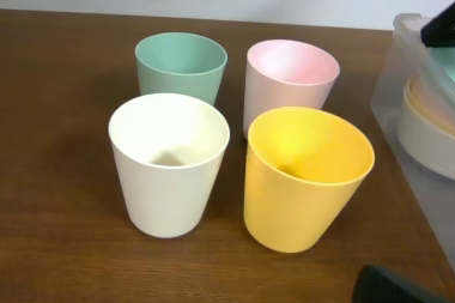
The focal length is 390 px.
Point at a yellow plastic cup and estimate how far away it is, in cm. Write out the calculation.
Position in the image: (310, 152)
Edges: (250, 231), (333, 115)
Span in pixels = sqrt((333 - 250)^2 + (231 - 115)^2) = 143 px
Actual span: about 10.0 cm
Distance = focal length * actual span / span in pixels = 390 * 10.0 / 143 = 27.3 cm
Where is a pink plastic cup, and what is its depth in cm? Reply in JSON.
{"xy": [292, 70], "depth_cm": 36.0}
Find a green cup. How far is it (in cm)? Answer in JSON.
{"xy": [180, 58], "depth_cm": 36.6}
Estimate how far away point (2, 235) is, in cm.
28.6
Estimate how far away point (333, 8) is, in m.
0.577
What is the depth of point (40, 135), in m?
0.374
